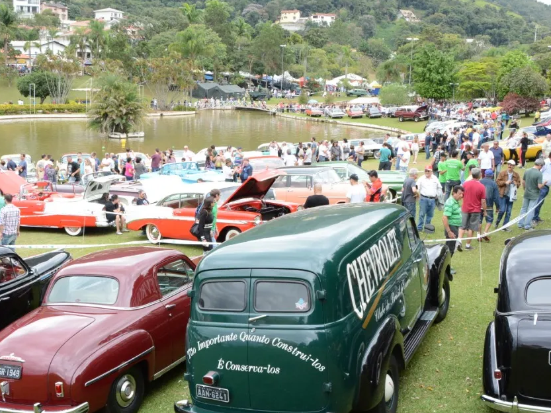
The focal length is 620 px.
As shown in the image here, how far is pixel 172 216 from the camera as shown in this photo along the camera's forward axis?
16.1m

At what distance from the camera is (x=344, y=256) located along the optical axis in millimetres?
6384

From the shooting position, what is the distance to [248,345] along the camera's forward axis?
607 cm

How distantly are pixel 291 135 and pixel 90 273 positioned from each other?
54.0 metres

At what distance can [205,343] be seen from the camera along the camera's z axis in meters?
6.26

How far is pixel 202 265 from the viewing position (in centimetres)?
656

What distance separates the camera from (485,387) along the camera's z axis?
21.4 feet

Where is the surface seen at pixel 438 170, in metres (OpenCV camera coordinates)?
(4.95, -1.09, 18.84)

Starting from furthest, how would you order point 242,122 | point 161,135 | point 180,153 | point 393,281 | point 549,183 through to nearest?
point 242,122
point 161,135
point 180,153
point 549,183
point 393,281

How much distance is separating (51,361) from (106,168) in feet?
70.2

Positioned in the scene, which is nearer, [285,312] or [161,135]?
[285,312]

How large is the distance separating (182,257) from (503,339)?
4.49 m

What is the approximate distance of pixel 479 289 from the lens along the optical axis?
434 inches

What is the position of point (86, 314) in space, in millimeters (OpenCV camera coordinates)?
(-2308, 1315, 7638)

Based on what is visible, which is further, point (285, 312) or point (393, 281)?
point (393, 281)

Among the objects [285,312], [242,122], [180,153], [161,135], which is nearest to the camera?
[285,312]

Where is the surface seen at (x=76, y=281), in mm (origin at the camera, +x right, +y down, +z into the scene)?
(-2592, 972, 8144)

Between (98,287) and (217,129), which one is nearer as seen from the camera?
(98,287)

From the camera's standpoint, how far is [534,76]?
64.3 metres

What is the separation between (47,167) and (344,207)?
20.6m

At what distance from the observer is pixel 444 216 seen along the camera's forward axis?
42.5 feet

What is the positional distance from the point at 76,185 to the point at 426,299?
51.1 feet

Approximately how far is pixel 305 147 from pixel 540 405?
2697 centimetres
